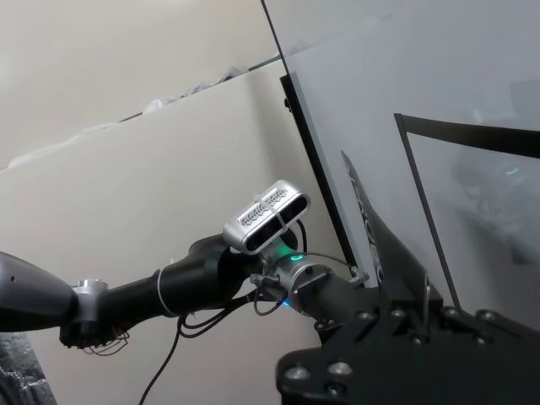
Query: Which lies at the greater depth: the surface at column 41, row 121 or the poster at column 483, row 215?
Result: The surface at column 41, row 121.
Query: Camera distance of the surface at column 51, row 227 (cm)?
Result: ~109.2cm.
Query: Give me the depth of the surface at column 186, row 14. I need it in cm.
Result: ~121.4cm.
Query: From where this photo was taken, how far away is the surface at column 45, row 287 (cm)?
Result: ~62.6cm.
